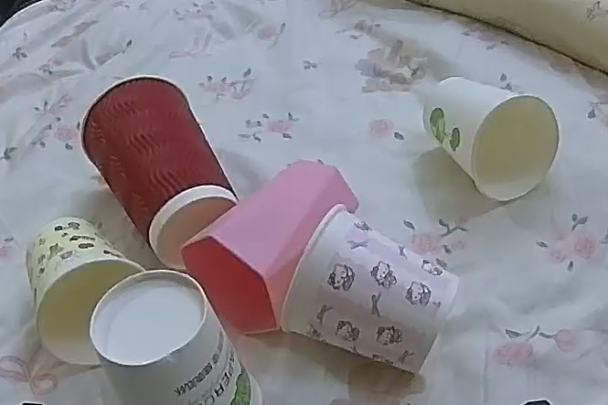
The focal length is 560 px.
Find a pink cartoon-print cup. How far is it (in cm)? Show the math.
Position in the image: (360, 292)
Opposite edges: (301, 262), (443, 325)
Span in pixels = sqrt((443 - 301)^2 + (325 - 262)^2) = 155 px
Actual span: about 7.1 cm
Depth = focal length * actual span / span in pixels = 560 * 7.1 / 155 = 25.7 cm
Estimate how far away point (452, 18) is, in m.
0.51
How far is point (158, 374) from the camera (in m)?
0.21
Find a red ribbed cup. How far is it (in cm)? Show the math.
Position in the image: (147, 143)
Opposite edges: (116, 197), (205, 137)
Span in pixels = sqrt((205 - 116)^2 + (197 - 137)^2) = 107 px
Actual span: about 6.9 cm
Depth = focal length * actual span / span in pixels = 560 * 6.9 / 107 = 36.1 cm
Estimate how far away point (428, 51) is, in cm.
46.8
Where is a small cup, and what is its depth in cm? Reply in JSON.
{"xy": [182, 383], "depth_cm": 22.1}
